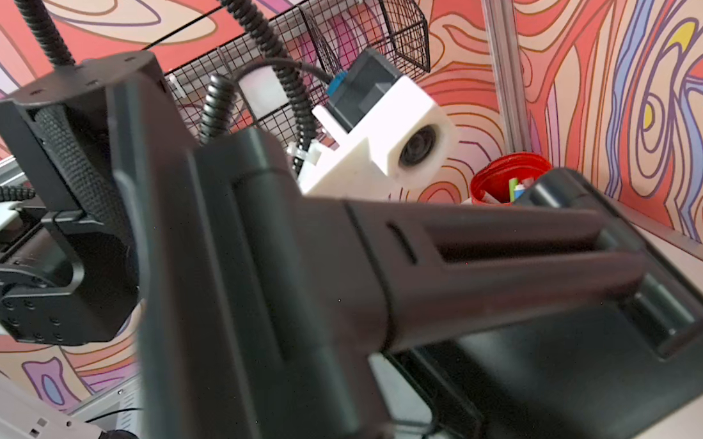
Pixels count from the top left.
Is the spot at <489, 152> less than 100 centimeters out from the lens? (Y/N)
Y.
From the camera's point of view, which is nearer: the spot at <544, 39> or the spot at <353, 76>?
spot at <353, 76>
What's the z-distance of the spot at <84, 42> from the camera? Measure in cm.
60.1
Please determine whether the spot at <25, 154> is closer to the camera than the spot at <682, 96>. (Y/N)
Y.
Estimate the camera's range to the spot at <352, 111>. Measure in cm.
18.8
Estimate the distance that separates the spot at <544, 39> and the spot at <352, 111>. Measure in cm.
63.4
